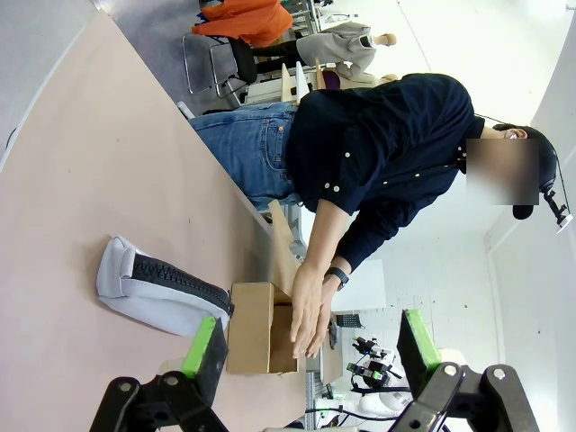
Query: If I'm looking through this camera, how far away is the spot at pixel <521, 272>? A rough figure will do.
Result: 245 cm
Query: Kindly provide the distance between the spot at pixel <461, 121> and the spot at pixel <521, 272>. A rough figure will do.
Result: 254 cm
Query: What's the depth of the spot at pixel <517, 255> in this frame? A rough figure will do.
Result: 252 cm
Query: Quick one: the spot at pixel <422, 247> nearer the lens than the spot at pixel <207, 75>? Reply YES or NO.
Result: NO
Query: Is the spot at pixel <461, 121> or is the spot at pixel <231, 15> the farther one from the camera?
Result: the spot at pixel <231, 15>
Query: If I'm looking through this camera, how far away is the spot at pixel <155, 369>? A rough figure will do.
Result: 38 cm
